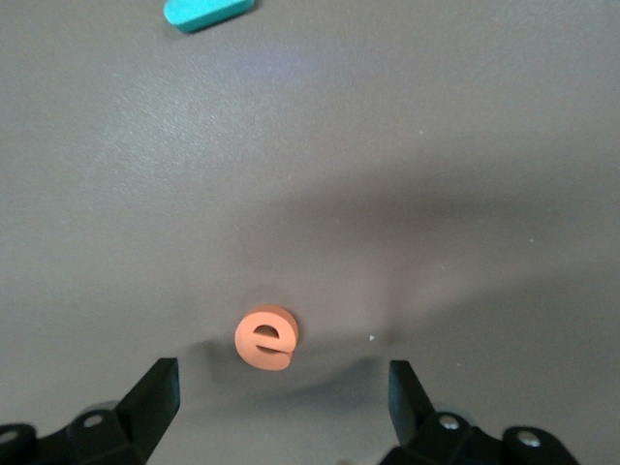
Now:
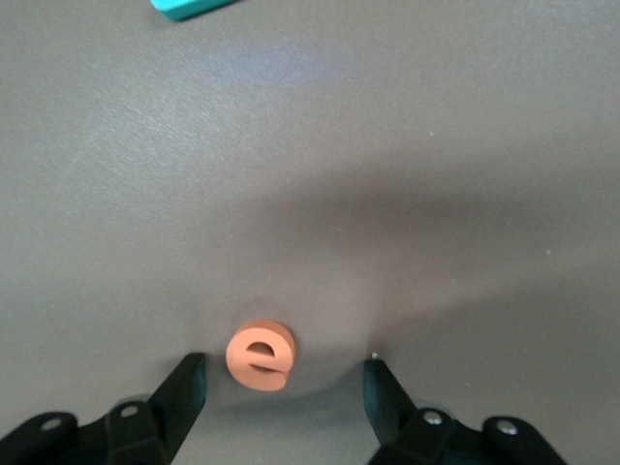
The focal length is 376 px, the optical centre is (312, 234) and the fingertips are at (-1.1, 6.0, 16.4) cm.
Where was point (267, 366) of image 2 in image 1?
[273, 347]
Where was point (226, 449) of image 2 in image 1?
[234, 424]
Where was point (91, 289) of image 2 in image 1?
[111, 278]
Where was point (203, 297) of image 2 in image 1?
[213, 285]
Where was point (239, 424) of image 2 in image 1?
[247, 402]
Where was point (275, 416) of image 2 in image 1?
[281, 393]
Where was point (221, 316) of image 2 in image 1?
[229, 302]
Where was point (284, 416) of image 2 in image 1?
[289, 394]
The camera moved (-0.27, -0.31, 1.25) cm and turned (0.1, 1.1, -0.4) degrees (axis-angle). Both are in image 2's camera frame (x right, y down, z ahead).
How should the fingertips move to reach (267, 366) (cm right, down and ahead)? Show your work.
Match in image 1: (273, 347)
Lens distortion: small
Without the rotation = (273, 347) rotated by (-0.1, -1.1, 0.4) degrees = (265, 348)
Parallax in y = 348 - 366 = -18 px
Pixels from centre = 348 - 234 = 114 px
Depth = (focal length * move down - pixels from centre * move ahead) / parallax = (376 * (-0.31) - 114 * 1.25) / (-18) = (-116.56 - 142.5) / (-18) = -259.06 / (-18) = 14.4 cm
Right of the camera = (x - centre x) * depth / focal length = (267 - 312) * 14.4 / 376 = -1.7 cm
Down from the camera = (y - centre y) * depth / focal length = (366 - 234) * 14.4 / 376 = 5.1 cm
From the fingertips = (right, down, depth) - fingertips = (-1.7, 5.1, 14.4) - (-1.1, 6.0, 16.4) = (-0.6, -0.9, -2.0) cm
Between the fingers? maybe
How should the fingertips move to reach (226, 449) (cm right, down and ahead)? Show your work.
Match in image 1: (234, 424)
Lens distortion: small
Without the rotation = (234, 424) rotated by (-0.1, -1.1, 0.4) degrees = (225, 425)
Parallax in y = 425 - 449 = -24 px
Pixels from centre = 425 - 234 = 191 px
Depth = (focal length * move down - pixels from centre * move ahead) / parallax = (376 * (-0.31) - 191 * 1.25) / (-24) = (-116.56 - 238.75) / (-24) = -355.31 / (-24) = 14.8 cm
Right of the camera = (x - centre x) * depth / focal length = (226 - 312) * 14.8 / 376 = -3.4 cm
Down from the camera = (y - centre y) * depth / focal length = (449 - 234) * 14.8 / 376 = 8.5 cm
From the fingertips = (right, down, depth) - fingertips = (-3.4, 8.5, 14.8) - (-1.1, 6.0, 16.4) = (-2.3, 2.5, -1.6) cm
Between the fingers? no
